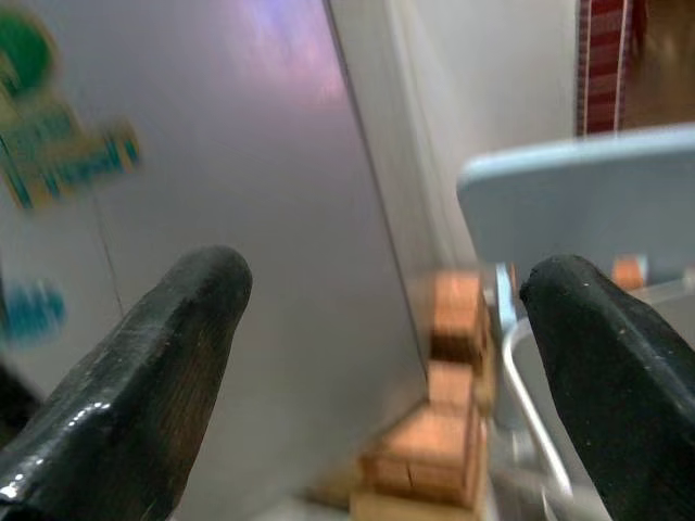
How far is point (648, 478) from where the picture was taken?
Point (648, 478) lies at roughly 6.2 cm from the camera.
Depth of point (490, 255) from the viewer?
Point (490, 255) appears at a camera distance of 60.6 cm.
What's the distance from my viewpoint to point (596, 85)?
The image puts point (596, 85) at a depth of 75.5 cm.
Point (222, 264) vs point (666, 381): is the first one farther from the camera? Reply YES or NO.
YES
Find the depth of point (559, 300).
Relative to the camera, point (559, 300) sits at a depth of 8.5 cm.
